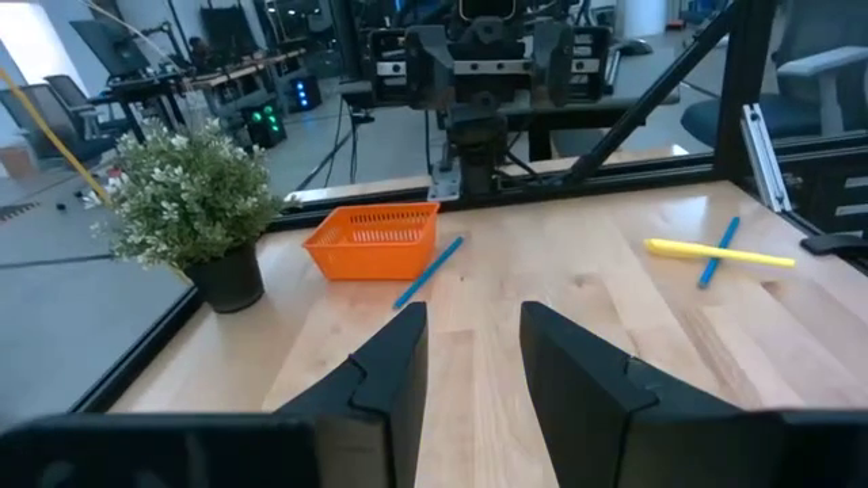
what's the side-to-side gap from the fingers to the blue stick at x=430, y=271
Measure in cm.
=> left: 2.0 cm
How far must you still advance to be level with the blue stick at x=430, y=271 (cm)?
=> 40.3 cm
